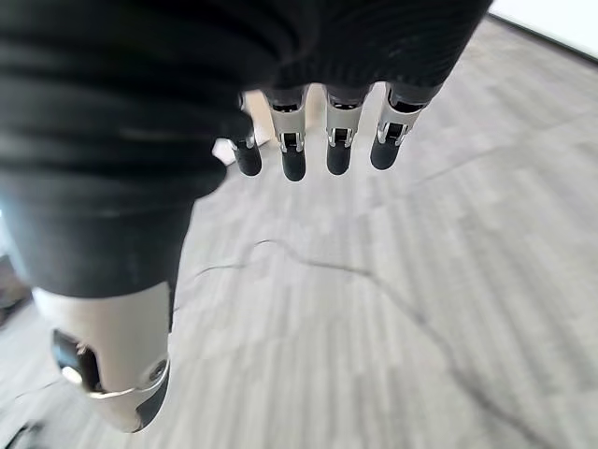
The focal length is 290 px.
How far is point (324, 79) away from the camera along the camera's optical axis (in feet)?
0.253

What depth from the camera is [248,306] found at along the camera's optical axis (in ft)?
3.550

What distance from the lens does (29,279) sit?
2.15 inches

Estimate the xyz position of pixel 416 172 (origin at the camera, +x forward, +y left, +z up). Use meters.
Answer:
(1.021, -0.454, 0.228)

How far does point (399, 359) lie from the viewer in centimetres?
67.6

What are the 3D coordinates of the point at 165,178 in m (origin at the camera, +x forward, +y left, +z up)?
(0.051, 0.021, 0.010)

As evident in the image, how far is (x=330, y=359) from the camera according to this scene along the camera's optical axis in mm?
770

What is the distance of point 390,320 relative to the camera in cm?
74.3

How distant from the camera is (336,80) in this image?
2.94 inches

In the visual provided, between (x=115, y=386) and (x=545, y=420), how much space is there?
2.283 ft

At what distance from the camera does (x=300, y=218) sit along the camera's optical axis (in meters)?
1.244

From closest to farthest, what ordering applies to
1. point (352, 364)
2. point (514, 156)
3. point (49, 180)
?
point (49, 180), point (352, 364), point (514, 156)

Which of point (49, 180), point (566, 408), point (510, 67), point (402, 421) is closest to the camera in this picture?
point (49, 180)

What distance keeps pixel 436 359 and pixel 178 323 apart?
39.47 inches

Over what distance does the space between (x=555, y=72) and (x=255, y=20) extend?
136.8cm

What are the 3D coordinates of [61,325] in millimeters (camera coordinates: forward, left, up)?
(61, 46, -18)

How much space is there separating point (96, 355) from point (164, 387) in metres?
0.061

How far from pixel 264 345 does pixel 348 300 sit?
29.8 cm

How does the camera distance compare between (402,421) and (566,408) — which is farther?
(402,421)

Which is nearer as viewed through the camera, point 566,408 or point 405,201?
point 566,408

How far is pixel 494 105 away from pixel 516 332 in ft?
2.668

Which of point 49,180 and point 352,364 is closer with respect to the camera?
point 49,180

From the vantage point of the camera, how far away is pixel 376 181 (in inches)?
44.02
